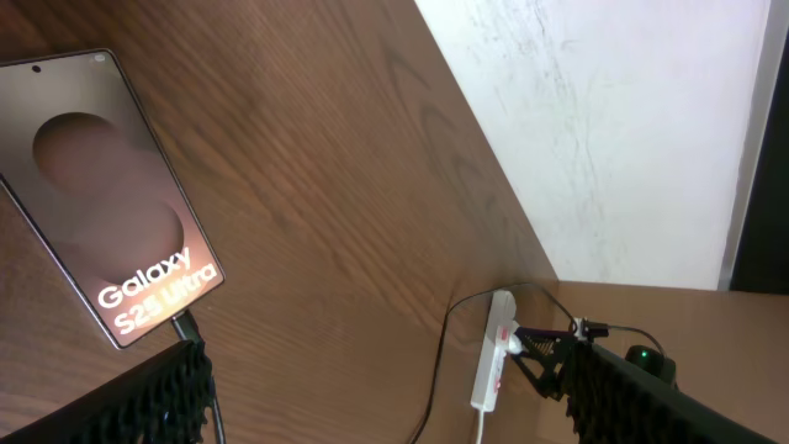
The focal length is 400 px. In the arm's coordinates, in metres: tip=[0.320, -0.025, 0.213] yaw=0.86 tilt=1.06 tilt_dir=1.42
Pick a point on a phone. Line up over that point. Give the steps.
Phone: at (91, 185)
Where the gripper would land: (60, 287)
Offset right in the image ~ 0.009 m
Offset up in the image ~ 0.057 m
Image right, in the arm's axes = (cos(yaw), sin(yaw)) = (cos(0.86), sin(0.86)) = (0.652, 0.758)
Image up, in the arm's axes = (-sin(yaw), cos(yaw)) = (-0.758, 0.652)
Move = offset right * image right + offset up * image up = 0.009 * (0.652, 0.758) + 0.057 * (-0.758, 0.652) = (-0.037, 0.044) m
New position = tip + move = (0.320, -0.025) + (-0.037, 0.044) = (0.283, 0.019) m
Distance to move = sqrt((-0.037)**2 + 0.044**2) = 0.057 m
Lined up to begin with (within 0.02 m)? 0.057 >= 0.02, so no
